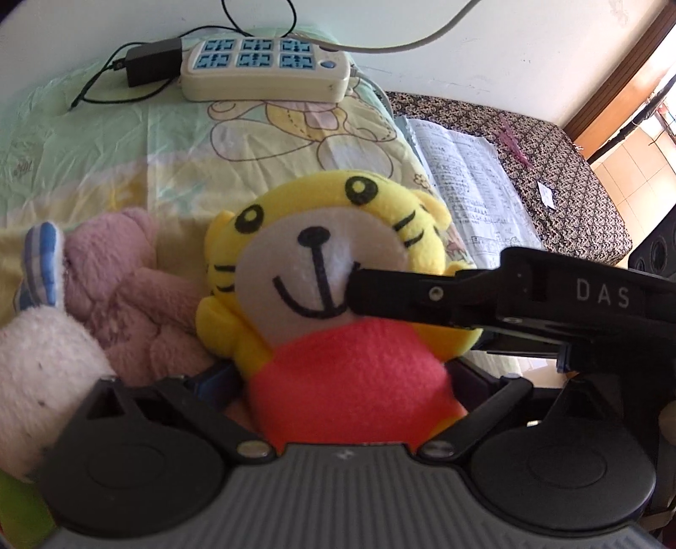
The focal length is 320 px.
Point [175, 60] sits 0.232 m from the camera.
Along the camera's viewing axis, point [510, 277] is 0.074 m out.
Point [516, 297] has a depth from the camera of 0.073 m.
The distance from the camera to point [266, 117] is 0.247 m.
